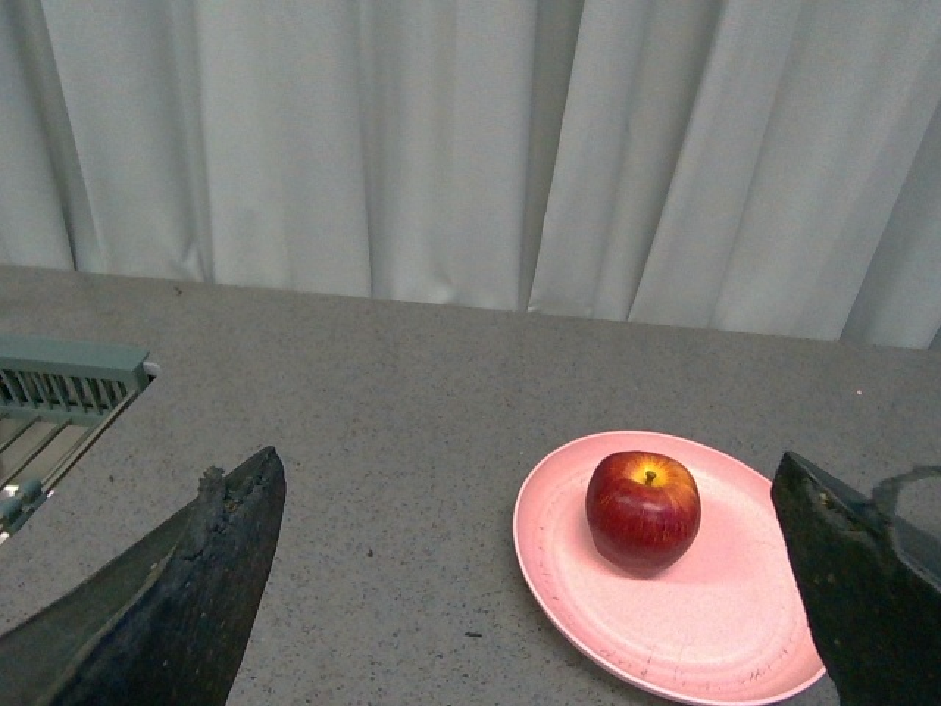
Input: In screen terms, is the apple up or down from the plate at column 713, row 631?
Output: up
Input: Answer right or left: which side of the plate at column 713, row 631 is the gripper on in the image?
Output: left
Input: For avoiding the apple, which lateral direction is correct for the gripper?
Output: left
